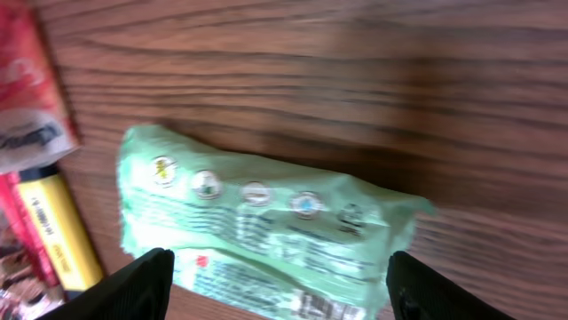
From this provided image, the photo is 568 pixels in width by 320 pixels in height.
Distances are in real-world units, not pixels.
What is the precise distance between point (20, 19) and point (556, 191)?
0.232 meters

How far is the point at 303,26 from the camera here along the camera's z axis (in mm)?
104

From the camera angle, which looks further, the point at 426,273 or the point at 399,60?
the point at 399,60

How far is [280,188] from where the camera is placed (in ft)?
0.343

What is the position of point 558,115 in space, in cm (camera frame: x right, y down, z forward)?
(8.5, -1.3, 8.8)

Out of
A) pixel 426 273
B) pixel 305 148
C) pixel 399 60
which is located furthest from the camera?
pixel 305 148

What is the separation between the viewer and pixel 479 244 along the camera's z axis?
0.108 metres

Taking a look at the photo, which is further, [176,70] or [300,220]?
[176,70]

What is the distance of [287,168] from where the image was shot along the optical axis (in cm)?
11.2

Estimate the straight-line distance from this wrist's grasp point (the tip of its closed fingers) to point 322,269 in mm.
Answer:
22

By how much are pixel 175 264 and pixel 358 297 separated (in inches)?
3.19

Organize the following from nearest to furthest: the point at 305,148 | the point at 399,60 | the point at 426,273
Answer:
1. the point at 426,273
2. the point at 399,60
3. the point at 305,148

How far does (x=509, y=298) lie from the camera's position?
111 millimetres

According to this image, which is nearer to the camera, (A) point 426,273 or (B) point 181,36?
(A) point 426,273

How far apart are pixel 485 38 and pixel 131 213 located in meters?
0.146

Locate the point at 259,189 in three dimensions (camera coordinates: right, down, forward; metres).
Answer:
(-0.008, 0.011, 0.106)

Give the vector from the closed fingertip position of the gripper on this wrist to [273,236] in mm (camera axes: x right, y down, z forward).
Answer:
(-3, -5, 15)

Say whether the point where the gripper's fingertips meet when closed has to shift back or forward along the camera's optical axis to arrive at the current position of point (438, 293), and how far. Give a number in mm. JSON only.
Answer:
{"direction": "back", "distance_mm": 30}

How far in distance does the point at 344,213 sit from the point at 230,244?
0.049 m

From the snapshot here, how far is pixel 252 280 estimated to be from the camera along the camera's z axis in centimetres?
12.2

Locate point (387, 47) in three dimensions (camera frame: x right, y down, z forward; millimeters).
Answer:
(36, -38, 97)

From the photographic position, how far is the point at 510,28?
0.279 feet

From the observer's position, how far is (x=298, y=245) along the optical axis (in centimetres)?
10.7

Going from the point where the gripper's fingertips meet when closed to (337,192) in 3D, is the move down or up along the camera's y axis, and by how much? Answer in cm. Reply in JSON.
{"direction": "up", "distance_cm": 2.3}

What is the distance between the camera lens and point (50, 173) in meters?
0.169

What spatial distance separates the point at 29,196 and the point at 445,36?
22.4cm
